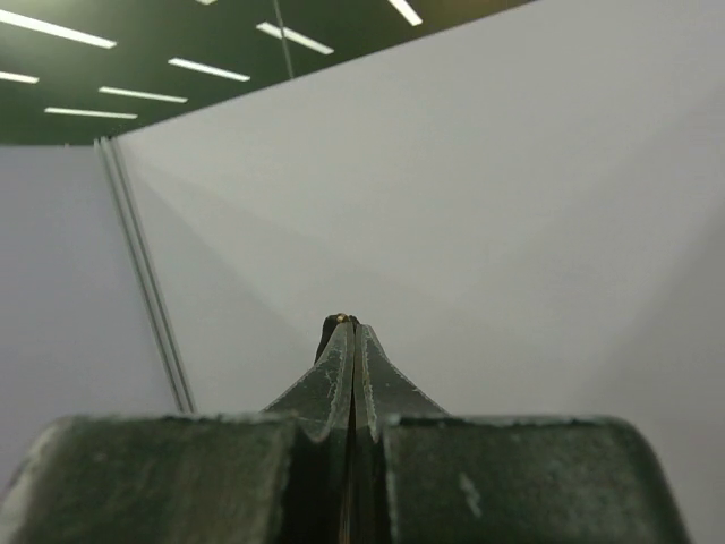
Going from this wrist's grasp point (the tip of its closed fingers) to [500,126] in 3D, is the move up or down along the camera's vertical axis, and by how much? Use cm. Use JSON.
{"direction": "up", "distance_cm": 23.3}

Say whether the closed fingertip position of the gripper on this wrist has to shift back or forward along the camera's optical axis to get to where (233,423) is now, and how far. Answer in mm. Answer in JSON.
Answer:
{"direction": "back", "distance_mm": 115}

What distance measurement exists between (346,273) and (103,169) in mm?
547

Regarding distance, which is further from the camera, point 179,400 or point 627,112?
point 179,400

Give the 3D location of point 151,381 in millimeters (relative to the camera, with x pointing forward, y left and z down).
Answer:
(952, 452, 234)

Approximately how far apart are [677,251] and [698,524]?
0.439 metres

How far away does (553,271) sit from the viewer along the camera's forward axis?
66.6cm

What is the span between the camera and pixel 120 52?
215.0 centimetres

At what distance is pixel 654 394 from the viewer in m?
0.659

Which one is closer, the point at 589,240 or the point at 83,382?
the point at 589,240

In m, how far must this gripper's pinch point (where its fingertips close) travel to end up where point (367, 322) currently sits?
0.659

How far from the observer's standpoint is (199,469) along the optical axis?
0.032 m

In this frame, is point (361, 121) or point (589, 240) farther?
point (361, 121)

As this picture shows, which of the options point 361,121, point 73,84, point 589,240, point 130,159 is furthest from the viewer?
point 73,84

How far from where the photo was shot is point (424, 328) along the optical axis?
76.6 centimetres

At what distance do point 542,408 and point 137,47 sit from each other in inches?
94.65

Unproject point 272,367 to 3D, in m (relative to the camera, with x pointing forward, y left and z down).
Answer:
(0.911, 0.181, 0.195)

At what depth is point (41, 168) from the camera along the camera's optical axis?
780 millimetres

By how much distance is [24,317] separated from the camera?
73.7cm

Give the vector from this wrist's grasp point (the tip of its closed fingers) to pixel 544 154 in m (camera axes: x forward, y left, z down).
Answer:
(0.478, -0.264, -0.189)

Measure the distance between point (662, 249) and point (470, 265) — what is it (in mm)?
263

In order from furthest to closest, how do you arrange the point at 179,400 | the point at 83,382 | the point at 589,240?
1. the point at 179,400
2. the point at 83,382
3. the point at 589,240

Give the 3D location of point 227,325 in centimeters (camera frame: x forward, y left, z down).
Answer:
(92.7, 27.9, 11.0)

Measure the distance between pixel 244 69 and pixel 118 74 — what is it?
2.129 ft

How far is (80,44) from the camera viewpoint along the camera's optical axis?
6.717ft

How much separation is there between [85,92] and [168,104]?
420mm

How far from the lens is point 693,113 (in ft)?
1.808
